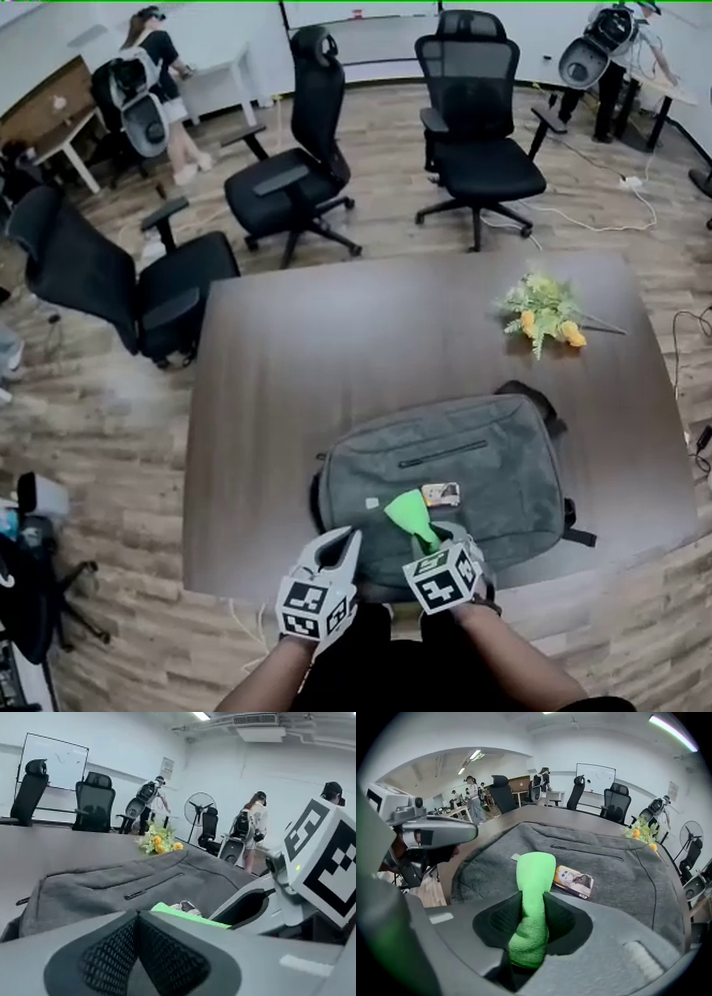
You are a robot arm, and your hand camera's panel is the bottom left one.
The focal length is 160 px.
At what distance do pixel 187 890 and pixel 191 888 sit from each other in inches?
0.54

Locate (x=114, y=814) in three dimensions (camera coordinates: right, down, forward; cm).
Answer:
(-148.4, -93.6, 352.8)

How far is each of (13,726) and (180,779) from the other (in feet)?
14.236

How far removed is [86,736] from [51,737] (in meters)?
0.683

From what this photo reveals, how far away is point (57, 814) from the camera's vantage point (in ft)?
8.360

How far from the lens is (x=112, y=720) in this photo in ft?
8.266

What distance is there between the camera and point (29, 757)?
1.662m

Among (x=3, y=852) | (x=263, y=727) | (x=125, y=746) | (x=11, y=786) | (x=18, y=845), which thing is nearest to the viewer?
(x=3, y=852)

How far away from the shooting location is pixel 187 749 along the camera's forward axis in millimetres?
4343

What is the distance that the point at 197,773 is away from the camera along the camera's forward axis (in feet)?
14.059

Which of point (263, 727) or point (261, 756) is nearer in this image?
point (263, 727)

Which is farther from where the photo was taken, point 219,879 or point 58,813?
point 58,813

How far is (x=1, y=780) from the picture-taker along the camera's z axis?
5.097 feet

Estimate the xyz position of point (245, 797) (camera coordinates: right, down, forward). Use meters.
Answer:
(1.564, -1.241, 3.585)

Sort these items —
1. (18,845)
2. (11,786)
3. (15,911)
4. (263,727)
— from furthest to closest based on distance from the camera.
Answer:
(263,727) > (11,786) > (18,845) > (15,911)

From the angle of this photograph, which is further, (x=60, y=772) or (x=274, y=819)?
(x=274, y=819)

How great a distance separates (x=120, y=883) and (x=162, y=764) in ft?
14.330

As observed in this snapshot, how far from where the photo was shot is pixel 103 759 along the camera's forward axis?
276.4 cm

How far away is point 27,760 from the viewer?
5.446 ft

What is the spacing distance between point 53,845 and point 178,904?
41.4 cm

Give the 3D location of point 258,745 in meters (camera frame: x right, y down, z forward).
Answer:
(1.978, -2.385, 3.250)

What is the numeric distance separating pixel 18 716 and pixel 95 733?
1.538 m

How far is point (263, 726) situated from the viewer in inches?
97.30
